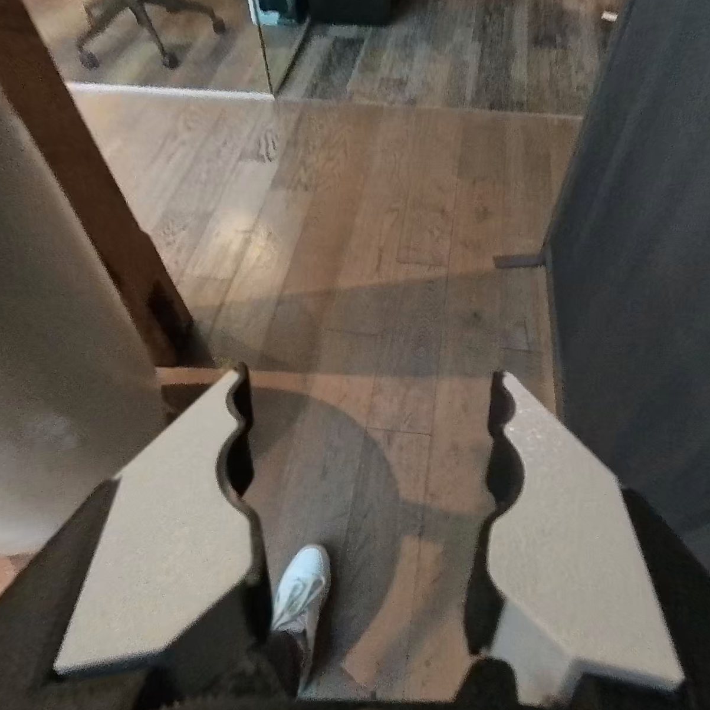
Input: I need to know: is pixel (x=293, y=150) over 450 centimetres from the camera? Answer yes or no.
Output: no
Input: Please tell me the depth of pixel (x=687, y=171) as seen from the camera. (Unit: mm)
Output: 706 millimetres
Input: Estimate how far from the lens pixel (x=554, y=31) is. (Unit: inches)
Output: 99 inches
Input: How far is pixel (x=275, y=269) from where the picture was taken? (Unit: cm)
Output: 157 centimetres
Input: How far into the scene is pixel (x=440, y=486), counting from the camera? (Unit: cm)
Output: 109 centimetres
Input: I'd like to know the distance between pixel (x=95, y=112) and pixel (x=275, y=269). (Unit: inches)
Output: 51 inches
